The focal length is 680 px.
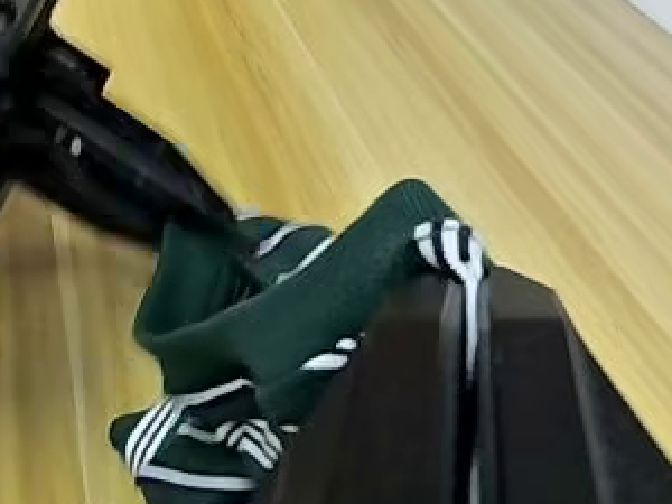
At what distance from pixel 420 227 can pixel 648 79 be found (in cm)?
70.4

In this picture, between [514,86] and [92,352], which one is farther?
[514,86]

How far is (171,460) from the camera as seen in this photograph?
21.3cm

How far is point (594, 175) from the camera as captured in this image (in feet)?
1.578

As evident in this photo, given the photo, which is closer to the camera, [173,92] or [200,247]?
[200,247]

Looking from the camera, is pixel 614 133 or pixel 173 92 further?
pixel 614 133

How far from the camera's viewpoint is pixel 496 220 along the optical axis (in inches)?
15.37

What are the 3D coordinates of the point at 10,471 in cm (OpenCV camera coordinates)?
(-8.9, 6.1, 21.6)

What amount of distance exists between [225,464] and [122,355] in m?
0.071

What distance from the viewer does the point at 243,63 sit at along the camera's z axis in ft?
1.439

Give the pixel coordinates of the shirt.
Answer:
(299, 316)

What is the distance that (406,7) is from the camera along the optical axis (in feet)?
2.020

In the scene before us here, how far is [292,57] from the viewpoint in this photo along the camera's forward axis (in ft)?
1.530

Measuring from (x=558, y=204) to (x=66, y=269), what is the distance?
0.290m

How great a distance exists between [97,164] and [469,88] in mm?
356

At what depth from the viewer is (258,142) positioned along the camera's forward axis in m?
0.379

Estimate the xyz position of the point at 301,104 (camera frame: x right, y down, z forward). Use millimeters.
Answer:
(-20, -90, 423)

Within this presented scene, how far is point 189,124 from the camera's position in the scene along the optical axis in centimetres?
36.9
